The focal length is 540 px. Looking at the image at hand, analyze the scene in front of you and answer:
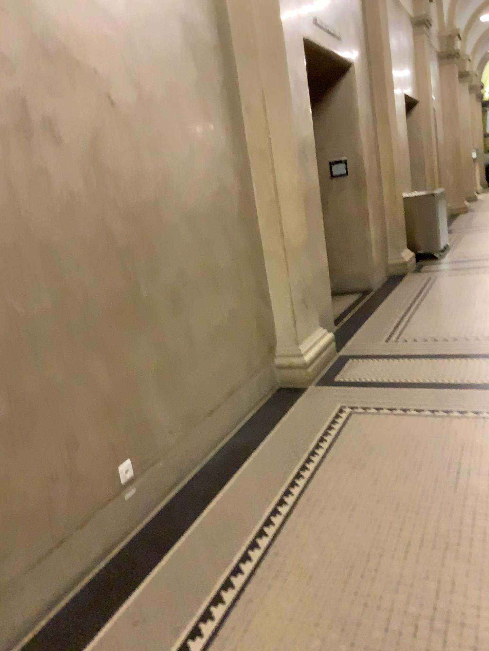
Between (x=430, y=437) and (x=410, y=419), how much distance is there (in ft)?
0.86

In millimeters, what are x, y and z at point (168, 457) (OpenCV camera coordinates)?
(-393, 729, 2818)

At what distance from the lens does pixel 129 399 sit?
8.31ft

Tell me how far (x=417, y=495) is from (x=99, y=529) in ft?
4.61

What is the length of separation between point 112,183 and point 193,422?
1374mm

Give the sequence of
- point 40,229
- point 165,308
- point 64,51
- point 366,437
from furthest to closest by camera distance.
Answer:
point 366,437 > point 165,308 > point 64,51 > point 40,229

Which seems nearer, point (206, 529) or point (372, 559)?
point (372, 559)

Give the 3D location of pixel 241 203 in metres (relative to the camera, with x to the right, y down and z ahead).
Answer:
(-0.01, -0.79, 3.70)

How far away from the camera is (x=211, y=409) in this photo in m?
3.23

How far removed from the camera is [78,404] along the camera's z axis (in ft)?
7.34

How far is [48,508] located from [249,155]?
103 inches

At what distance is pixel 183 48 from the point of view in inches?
121

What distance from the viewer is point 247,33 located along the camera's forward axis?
3.52m

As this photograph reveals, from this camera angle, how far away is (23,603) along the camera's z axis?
1970 mm

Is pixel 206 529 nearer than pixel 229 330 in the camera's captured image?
Yes

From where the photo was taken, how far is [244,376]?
362 centimetres

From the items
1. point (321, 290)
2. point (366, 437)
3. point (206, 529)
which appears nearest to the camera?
point (206, 529)

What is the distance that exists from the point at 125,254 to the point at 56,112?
26.6 inches

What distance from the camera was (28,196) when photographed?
6.66ft

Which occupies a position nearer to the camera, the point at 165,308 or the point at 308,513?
the point at 308,513

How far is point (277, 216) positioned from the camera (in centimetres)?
387

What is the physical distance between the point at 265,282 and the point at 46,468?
2211mm

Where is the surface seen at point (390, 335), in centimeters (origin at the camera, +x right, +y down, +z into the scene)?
(131, 15, 482)
